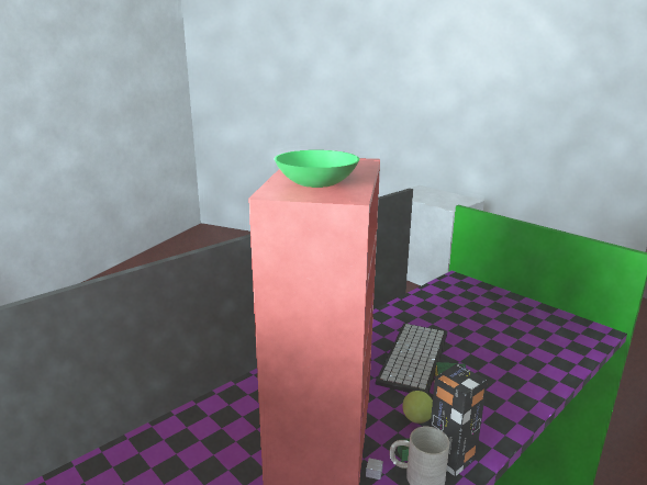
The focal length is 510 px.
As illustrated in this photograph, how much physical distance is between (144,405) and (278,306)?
787mm

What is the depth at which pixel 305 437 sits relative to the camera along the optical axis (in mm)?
883

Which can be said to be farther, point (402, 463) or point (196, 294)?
point (196, 294)

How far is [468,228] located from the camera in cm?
179.6

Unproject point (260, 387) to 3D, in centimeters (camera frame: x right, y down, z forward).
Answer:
(-10.6, 24.7, 85.9)

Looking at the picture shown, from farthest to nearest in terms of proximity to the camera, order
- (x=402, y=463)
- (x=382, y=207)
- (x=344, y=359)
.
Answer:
(x=382, y=207) > (x=402, y=463) > (x=344, y=359)

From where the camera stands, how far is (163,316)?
133.6cm

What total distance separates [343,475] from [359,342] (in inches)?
10.96

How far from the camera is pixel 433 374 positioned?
4.185ft

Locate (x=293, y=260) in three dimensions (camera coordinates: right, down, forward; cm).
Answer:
(-4.4, 2.8, 76.2)

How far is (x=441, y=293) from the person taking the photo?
5.640ft

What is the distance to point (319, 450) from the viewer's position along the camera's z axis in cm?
88.9

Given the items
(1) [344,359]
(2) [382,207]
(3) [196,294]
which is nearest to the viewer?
(1) [344,359]

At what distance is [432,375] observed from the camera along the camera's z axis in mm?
1270

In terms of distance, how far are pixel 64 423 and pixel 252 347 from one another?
21.78 inches

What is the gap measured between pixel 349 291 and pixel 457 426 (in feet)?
1.294

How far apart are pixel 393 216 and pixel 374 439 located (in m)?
0.994

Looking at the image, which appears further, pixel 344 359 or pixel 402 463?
pixel 402 463

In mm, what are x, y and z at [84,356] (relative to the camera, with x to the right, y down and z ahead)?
(-573, 273, 1214)

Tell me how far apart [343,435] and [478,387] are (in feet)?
0.897

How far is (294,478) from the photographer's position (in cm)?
92.2

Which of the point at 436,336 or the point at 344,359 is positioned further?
the point at 436,336

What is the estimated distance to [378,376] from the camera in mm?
1265
